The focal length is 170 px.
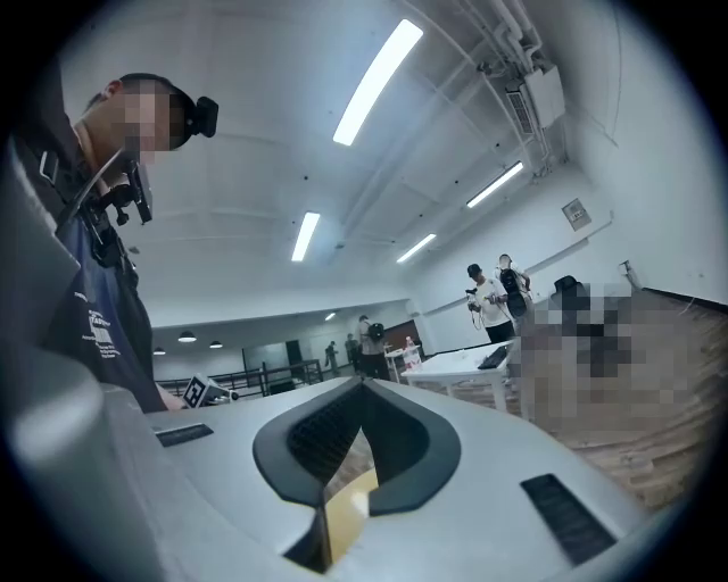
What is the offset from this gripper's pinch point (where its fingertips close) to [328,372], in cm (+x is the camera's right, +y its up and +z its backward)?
(-106.7, -240.6, -483.5)

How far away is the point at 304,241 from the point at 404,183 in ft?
7.069

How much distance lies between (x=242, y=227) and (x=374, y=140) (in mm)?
2922

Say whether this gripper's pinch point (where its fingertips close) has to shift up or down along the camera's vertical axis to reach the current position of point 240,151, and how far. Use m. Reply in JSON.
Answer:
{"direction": "up", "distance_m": 2.043}

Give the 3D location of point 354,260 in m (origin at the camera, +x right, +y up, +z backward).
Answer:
(-0.272, 0.934, -5.125)

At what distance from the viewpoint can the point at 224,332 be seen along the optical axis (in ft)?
12.473

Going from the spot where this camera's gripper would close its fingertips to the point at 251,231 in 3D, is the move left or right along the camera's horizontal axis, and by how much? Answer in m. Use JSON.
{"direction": "left", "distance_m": 2.316}

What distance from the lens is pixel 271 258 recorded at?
4099mm

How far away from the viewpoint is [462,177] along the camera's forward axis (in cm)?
289.4

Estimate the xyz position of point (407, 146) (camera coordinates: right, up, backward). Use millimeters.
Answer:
(698, 2296, -2194)

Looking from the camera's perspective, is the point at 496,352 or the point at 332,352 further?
the point at 332,352

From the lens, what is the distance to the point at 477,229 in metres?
3.929

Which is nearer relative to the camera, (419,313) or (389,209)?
(389,209)

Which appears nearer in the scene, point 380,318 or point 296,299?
point 296,299

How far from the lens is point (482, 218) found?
3.763 metres

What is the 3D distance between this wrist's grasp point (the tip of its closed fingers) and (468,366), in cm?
134.8

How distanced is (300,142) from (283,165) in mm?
446

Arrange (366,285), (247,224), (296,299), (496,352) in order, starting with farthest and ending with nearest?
(366,285), (296,299), (247,224), (496,352)

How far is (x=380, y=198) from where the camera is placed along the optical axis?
309.9 centimetres

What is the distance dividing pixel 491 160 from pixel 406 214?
84.93 inches

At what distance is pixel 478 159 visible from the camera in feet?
8.134

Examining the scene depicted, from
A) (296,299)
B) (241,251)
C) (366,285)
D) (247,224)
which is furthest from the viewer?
(366,285)

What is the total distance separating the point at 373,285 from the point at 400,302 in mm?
1561

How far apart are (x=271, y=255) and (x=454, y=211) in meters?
4.673

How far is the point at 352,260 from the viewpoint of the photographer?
5.097m

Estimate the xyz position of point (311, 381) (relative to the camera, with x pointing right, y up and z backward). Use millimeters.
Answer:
(-1414, -2428, -4271)

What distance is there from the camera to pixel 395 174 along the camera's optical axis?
8.469 ft
